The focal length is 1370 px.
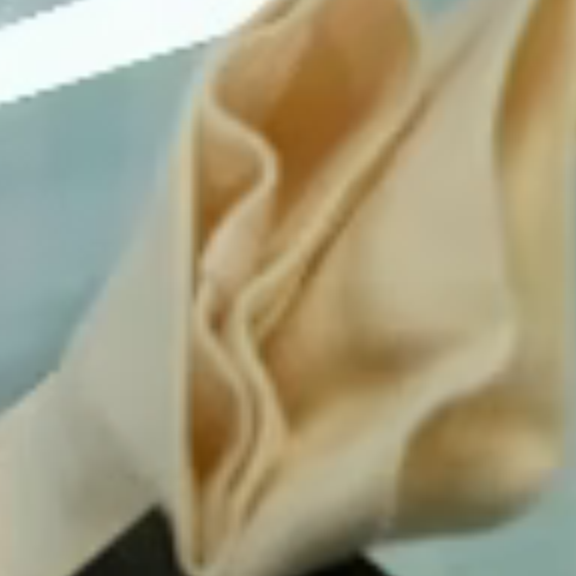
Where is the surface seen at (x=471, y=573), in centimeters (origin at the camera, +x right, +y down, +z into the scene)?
(4.6, 7.2, 35.4)

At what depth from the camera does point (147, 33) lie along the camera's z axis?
1.522 feet

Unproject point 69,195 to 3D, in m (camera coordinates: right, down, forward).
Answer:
(-0.074, -0.032, 0.463)

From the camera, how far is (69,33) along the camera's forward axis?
486 millimetres

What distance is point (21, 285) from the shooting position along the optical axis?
0.47 metres

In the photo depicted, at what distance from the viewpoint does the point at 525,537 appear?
0.35 meters

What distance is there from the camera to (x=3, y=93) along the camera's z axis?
0.50 metres

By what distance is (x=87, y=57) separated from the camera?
18.79 inches

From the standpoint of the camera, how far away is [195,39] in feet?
1.49

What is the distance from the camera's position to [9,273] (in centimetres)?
47.1

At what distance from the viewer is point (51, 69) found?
1.594 feet

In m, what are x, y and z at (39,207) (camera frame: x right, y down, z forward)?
(-0.086, -0.028, 0.469)
